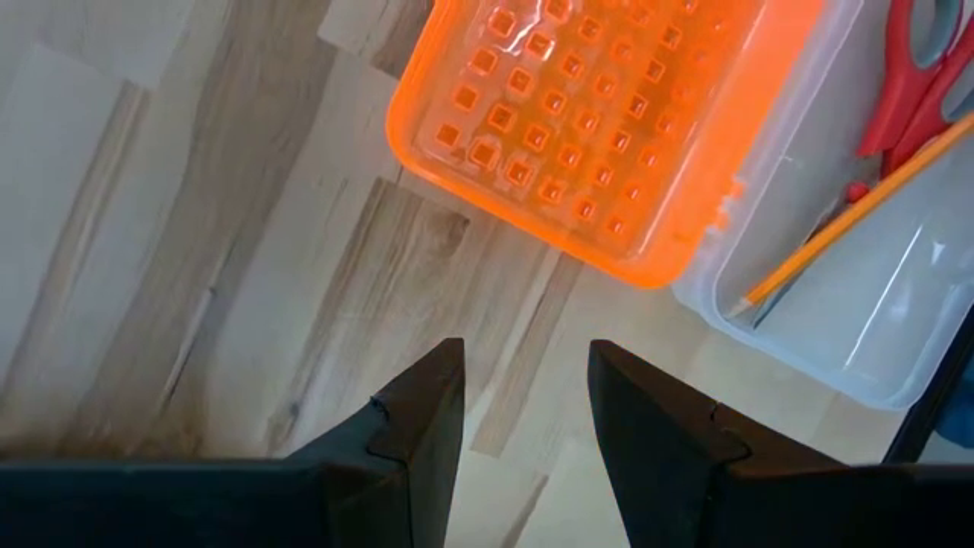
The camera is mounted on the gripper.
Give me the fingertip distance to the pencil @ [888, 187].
approx 23.0 cm
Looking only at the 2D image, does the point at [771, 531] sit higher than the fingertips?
no
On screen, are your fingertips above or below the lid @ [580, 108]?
below
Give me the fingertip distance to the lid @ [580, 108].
approx 14.3 cm
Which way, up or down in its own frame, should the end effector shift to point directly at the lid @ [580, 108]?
up
